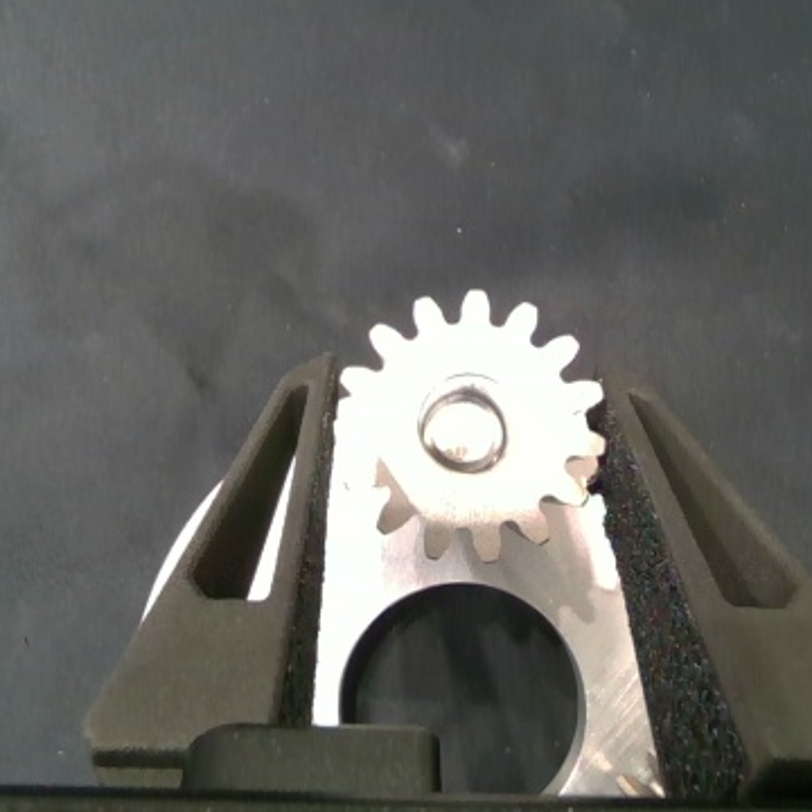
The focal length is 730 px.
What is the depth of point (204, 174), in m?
0.174
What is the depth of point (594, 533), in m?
0.157
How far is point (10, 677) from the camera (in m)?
0.157
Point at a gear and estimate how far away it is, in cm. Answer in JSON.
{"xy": [470, 407], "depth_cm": 11.7}
